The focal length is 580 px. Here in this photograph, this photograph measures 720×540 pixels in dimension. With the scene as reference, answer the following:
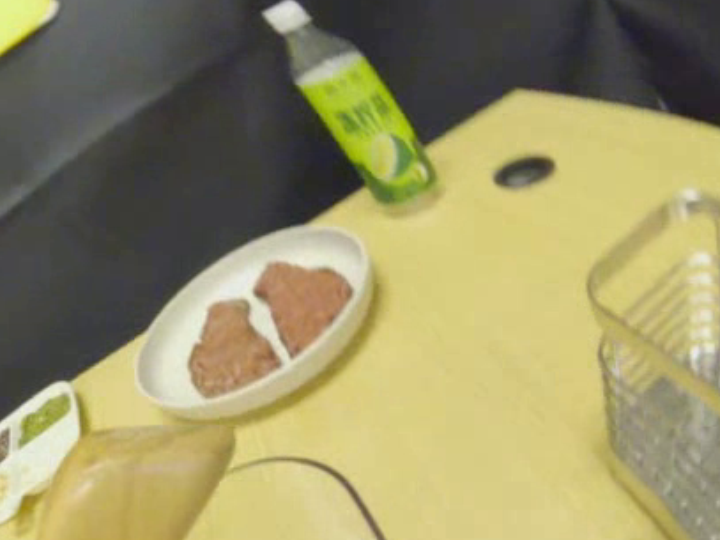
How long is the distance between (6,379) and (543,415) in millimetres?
635

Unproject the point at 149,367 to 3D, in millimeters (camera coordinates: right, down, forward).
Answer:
(-168, 89, 427)

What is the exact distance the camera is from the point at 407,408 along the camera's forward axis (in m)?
0.32

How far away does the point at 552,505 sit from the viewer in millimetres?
234

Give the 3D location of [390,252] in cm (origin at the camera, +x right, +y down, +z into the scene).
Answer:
(2.6, -1.7, 47.8)

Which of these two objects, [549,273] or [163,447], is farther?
[549,273]

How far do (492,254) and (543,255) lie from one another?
0.04m

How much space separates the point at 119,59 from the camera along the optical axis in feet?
1.97

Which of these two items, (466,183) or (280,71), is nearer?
(466,183)

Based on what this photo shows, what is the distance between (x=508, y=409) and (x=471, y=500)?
59mm

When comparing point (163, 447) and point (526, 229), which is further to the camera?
point (526, 229)

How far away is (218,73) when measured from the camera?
0.66 meters

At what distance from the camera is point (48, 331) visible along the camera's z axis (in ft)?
2.03

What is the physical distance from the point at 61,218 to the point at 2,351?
0.683ft

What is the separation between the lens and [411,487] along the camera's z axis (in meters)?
0.27

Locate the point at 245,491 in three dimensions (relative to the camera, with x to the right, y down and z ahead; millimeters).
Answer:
(-61, 147, 310)

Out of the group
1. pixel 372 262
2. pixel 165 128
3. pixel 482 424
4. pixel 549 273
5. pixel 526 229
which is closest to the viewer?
pixel 482 424

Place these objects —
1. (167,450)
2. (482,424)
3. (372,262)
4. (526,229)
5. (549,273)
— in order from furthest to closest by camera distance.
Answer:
(372,262) > (526,229) > (549,273) > (482,424) > (167,450)

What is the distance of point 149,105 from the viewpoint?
24.69 inches

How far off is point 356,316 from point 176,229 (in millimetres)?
375

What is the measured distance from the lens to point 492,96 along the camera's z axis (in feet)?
2.72

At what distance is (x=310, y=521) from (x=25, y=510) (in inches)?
10.50

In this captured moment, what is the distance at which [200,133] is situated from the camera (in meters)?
0.67
